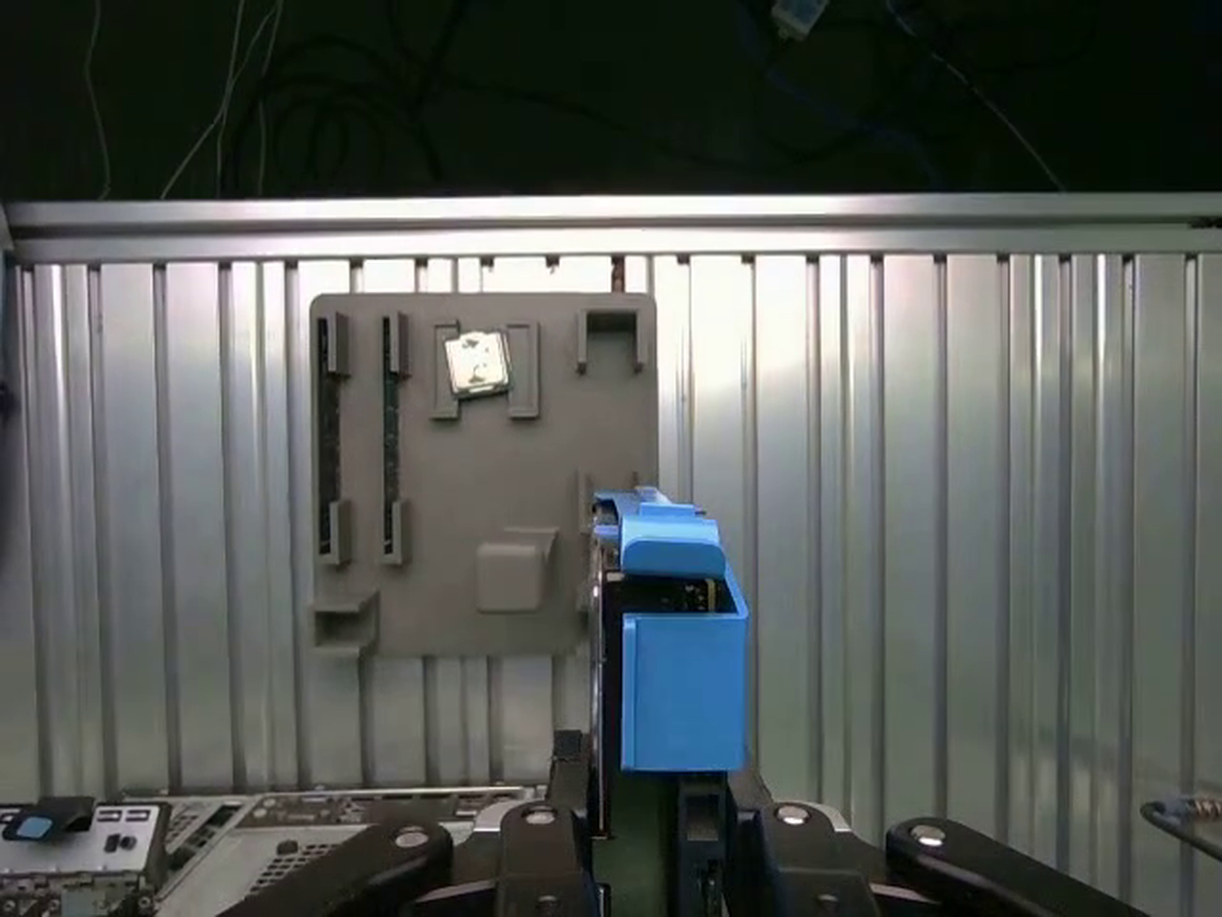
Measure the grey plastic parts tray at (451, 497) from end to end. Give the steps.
Actual size: about 21.5 cm
Opposite edges: (483, 295), (483, 654)
Size in pixels = 654 - 295 = 359 px
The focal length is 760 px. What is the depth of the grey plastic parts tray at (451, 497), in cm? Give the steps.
Distance = focal length * actual size / size in pixels = 760 * 21.5 / 359 = 45.5 cm
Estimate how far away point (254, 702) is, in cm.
45.6
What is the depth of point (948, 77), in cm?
128.5
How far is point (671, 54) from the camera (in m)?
1.255
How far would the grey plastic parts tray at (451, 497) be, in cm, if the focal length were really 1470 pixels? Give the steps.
Distance = focal length * actual size / size in pixels = 1470 * 21.5 / 359 = 88.0 cm
